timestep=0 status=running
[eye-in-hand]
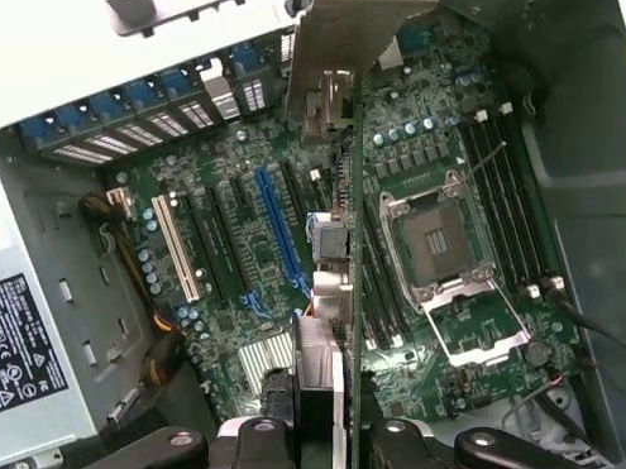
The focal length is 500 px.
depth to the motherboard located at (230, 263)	15.5 inches
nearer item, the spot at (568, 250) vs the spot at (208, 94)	the spot at (208, 94)
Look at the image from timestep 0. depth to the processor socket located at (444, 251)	15.9 inches
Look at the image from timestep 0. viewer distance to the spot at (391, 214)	15.6 inches
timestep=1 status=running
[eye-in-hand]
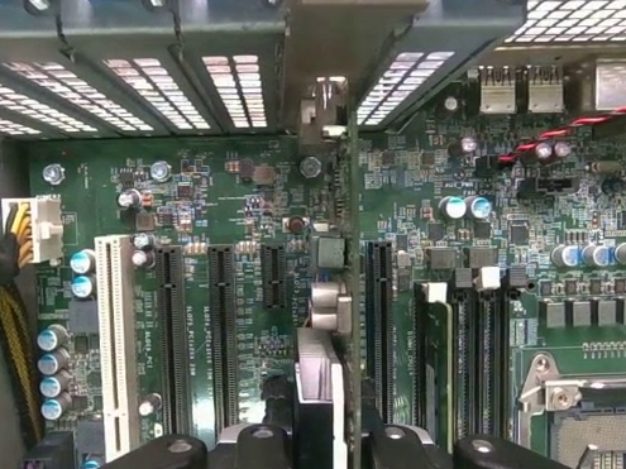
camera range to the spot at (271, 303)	7.5 inches
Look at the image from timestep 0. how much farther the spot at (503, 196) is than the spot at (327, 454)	11.3 inches
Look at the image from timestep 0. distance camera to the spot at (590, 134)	12.9 inches
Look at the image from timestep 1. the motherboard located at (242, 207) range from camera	7.7 inches
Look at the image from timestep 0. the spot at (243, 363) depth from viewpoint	15.5 inches
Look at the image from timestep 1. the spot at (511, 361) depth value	8.0 inches
